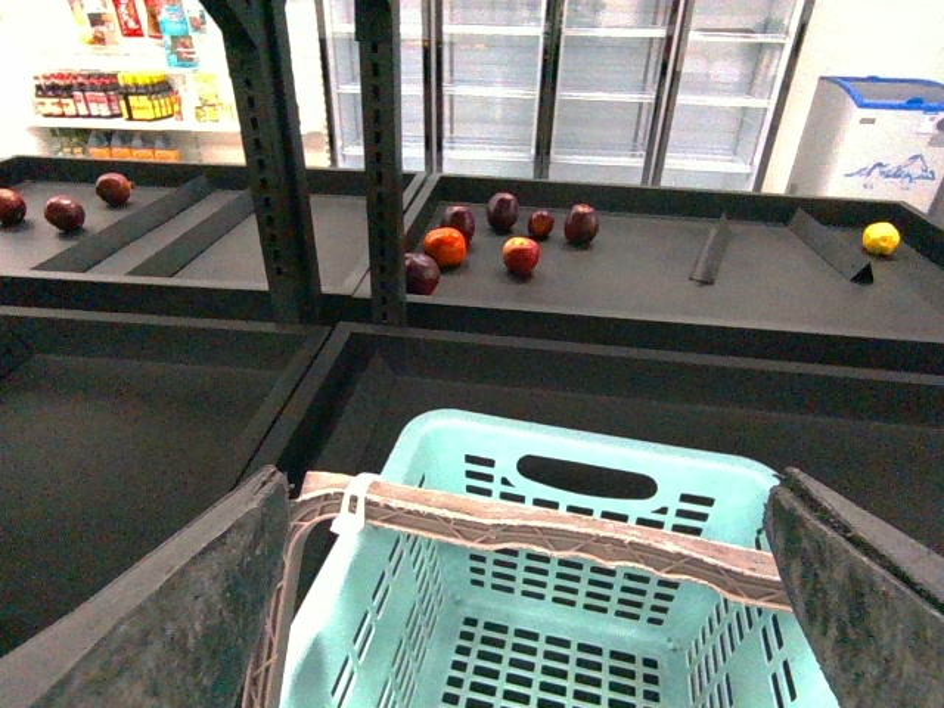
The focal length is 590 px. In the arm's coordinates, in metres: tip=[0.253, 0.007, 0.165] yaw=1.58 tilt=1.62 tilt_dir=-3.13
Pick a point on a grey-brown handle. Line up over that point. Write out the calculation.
Grey-brown handle: pixel (590, 536)
Going straight down, the gripper lands: below the picture
Error right in the picture ≈ 0.043 m
Error up in the picture ≈ 0.100 m
Picture right, in the arm's axes = (cos(yaw), sin(yaw)) = (cos(1.58), sin(1.58)) = (-0.009, 1.000)
Picture up, in the arm's axes = (-sin(yaw), cos(yaw)) = (-1.000, -0.009)
Move = error right × picture right + error up × picture up = 0.043 × (-0.009, 1.000) + 0.100 × (-1.000, -0.009) = (-0.100, 0.042) m
Target = tip + move = (0.253, 0.007) + (-0.100, 0.042) = (0.153, 0.049) m
Distance to move = √((-0.100)² + 0.042²) = 0.108 m
Lined up already (within 0.02 m)? 0.108 ≥ 0.02, so no
